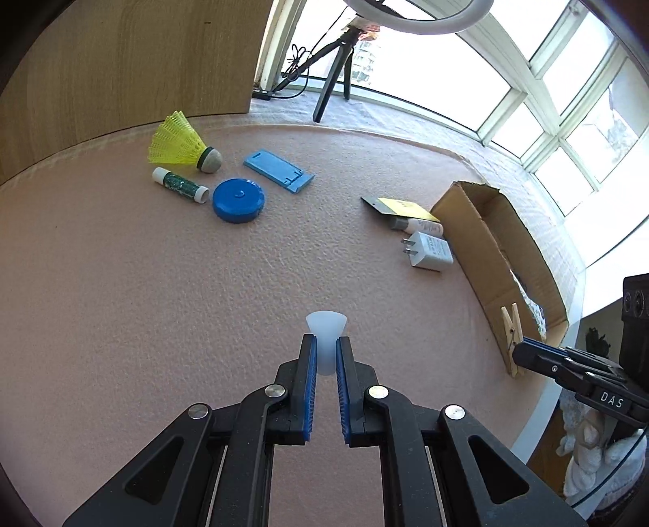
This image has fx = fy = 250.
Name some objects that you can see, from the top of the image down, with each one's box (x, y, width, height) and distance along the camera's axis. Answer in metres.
1. yellow shuttlecock: [148, 111, 74, 62]; 0.188 m
2. green glue stick: [153, 167, 56, 37]; 0.196 m
3. blue round lid: [213, 178, 52, 45]; 0.207 m
4. cardboard box: [431, 182, 137, 189]; 0.243 m
5. yellow and black card: [361, 197, 78, 26]; 0.278 m
6. small white tube: [404, 218, 39, 20]; 0.279 m
7. white power adapter: [402, 231, 51, 40]; 0.243 m
8. small white tube: [306, 311, 41, 65]; 0.123 m

